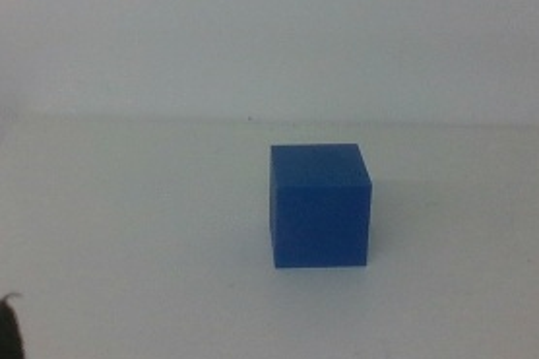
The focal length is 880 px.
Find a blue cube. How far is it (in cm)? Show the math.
Location: (320, 202)
Edge pixels: (320, 144), (320, 266)
Size in the image = 266 - 144 = 122 px
Real size ≈ 6.6 cm
Depth = focal length * real size / size in the image = 880 * 6.6 / 122 = 47.6 cm
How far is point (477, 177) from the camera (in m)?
0.56
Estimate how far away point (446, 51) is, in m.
0.61
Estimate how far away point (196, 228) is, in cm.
50.3
